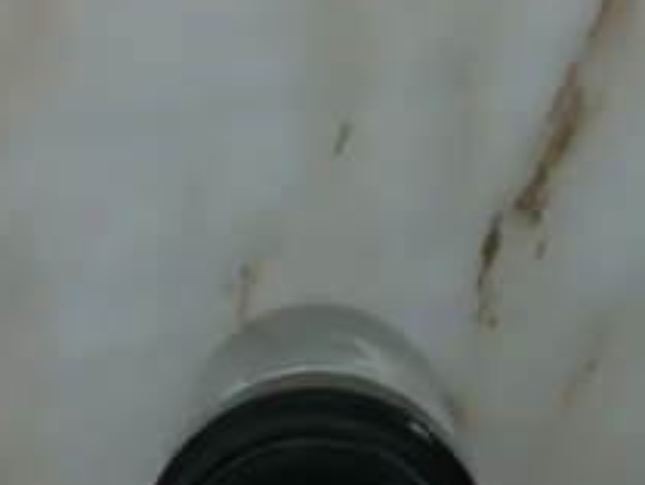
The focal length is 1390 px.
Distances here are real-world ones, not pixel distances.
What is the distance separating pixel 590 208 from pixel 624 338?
0.034m

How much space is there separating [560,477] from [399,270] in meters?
0.067

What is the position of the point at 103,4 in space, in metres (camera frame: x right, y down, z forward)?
(-0.056, -0.060, 0.351)

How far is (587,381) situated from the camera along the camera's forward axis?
1.181ft

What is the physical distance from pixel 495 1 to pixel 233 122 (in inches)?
2.90

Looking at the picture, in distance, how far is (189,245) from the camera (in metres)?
0.356

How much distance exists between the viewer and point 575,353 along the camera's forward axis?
0.359 metres

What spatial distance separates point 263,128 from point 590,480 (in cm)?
12.3

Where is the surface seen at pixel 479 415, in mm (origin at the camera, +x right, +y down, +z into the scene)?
(40, 44, 361)

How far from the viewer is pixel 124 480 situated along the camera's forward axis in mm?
360

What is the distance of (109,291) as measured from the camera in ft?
1.169

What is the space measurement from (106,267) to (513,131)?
0.360ft

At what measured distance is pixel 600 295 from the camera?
0.358m

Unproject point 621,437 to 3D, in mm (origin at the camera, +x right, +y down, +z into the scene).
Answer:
(77, 50, 361)

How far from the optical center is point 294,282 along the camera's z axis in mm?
357

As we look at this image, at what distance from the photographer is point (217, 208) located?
0.355m

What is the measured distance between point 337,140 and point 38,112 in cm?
7.6

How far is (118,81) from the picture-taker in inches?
13.87
